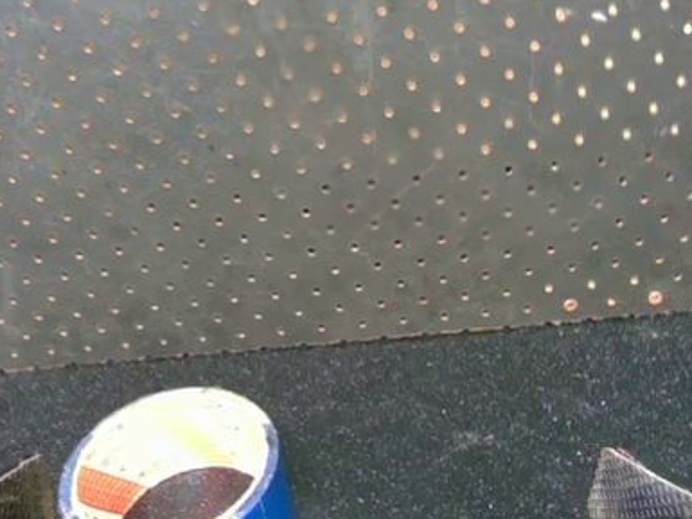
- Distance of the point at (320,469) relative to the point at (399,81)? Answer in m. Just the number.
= 0.206
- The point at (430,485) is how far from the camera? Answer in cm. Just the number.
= 27.5
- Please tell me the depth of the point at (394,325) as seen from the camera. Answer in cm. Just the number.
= 37.5
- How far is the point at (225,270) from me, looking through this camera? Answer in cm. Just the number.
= 36.1
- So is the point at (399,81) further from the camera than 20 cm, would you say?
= yes
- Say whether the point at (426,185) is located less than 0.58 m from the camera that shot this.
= yes
